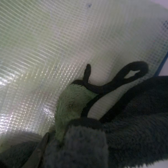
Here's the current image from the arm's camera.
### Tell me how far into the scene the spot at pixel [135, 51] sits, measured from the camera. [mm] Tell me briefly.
In this image, the depth of the spot at pixel [135, 51] is roughly 115 mm.

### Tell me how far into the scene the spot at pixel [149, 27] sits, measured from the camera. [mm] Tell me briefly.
In this image, the depth of the spot at pixel [149, 27] is roughly 116 mm.

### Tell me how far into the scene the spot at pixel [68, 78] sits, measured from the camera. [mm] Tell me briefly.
In this image, the depth of the spot at pixel [68, 78] is roughly 96 mm.

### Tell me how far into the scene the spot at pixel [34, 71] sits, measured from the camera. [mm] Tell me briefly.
In this image, the depth of the spot at pixel [34, 71] is roughly 82 mm.

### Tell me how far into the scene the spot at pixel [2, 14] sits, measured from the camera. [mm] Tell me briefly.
In this image, the depth of the spot at pixel [2, 14] is roughly 68 mm.

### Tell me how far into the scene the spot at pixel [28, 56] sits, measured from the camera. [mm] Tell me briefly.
In this image, the depth of the spot at pixel [28, 56] is roughly 79 mm.

